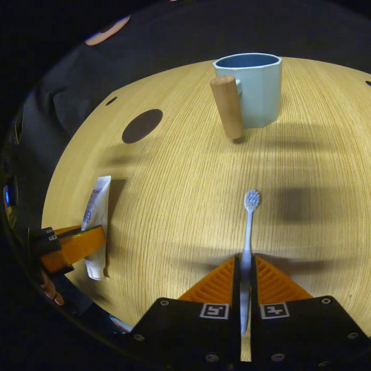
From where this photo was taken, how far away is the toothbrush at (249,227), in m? It's about 0.146 m away.
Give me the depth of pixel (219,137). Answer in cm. 21.1 cm or so.
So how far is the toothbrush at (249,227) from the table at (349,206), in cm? ~11.2 cm
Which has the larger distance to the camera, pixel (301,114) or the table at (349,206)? My answer is pixel (301,114).
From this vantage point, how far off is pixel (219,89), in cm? It's 13.0 cm away.
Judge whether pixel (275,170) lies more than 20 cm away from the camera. no
